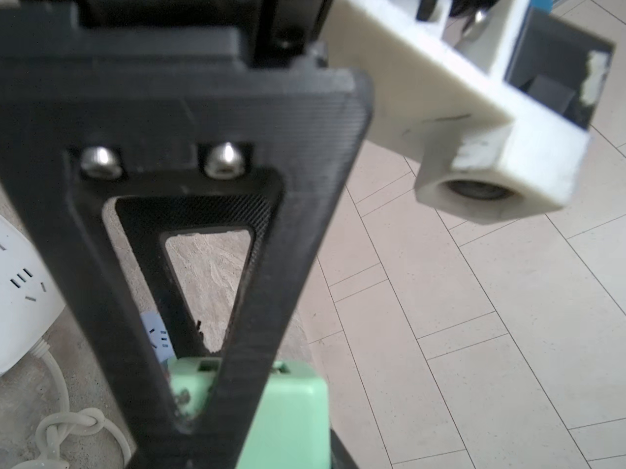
Of the pair the point at (333, 329) and the point at (165, 285), the one farther out is the point at (333, 329).
In this photo, of the point at (48, 373) and the point at (303, 382), the one closer to the camera is the point at (303, 382).
The range from the camera to the point at (128, 359) is 5.6cm.
As the crow flies, the point at (165, 285) to the point at (303, 382) is 6.2cm.
Measured from the camera, the point at (607, 353) is 57.6cm away.
The distance between the lens and the point at (543, 284) is 63.4cm.
